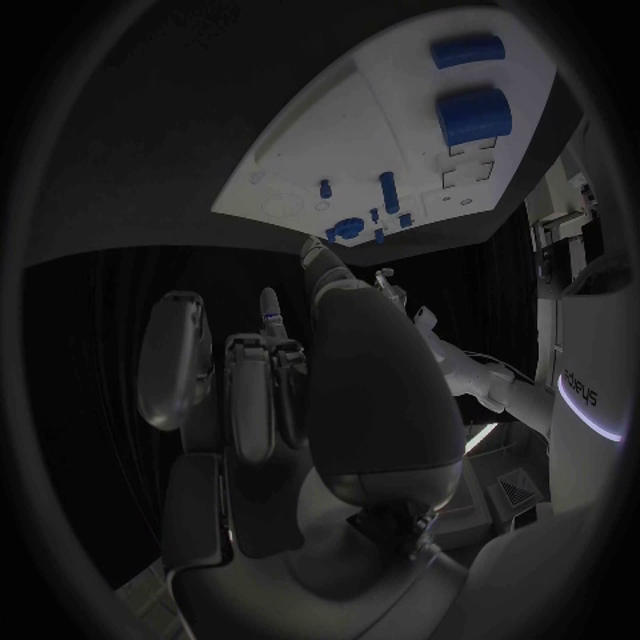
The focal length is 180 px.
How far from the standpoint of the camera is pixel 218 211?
213 millimetres

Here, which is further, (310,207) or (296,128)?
(310,207)

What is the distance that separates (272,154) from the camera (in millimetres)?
127

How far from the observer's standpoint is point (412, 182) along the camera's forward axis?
0.204m

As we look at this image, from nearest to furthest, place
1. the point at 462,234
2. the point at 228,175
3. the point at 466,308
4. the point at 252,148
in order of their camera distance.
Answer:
the point at 252,148 → the point at 228,175 → the point at 462,234 → the point at 466,308

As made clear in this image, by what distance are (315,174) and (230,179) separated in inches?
3.77

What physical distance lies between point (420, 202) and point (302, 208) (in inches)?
8.10

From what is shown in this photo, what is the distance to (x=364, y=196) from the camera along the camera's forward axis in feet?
0.711

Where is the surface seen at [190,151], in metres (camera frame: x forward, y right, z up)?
(0.113, -0.117, 0.124)

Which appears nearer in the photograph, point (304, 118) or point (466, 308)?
point (304, 118)

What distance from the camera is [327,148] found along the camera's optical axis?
0.433ft

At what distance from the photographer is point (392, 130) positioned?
0.120 m

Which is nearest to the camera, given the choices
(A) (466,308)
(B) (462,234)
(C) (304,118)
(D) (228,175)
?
(C) (304,118)

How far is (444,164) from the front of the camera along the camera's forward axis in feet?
0.474

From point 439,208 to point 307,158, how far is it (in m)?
0.278

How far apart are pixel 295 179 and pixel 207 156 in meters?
0.093

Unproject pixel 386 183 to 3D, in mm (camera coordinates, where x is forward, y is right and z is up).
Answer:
(171, 79, 122)

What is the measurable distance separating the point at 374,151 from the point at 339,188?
0.212 ft

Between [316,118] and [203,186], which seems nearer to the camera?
[316,118]

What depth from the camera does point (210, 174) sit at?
150 mm

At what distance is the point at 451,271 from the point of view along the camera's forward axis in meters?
1.081

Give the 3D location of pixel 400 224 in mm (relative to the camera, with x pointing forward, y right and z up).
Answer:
(324, 174, 155)

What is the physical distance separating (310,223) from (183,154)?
9.05 inches
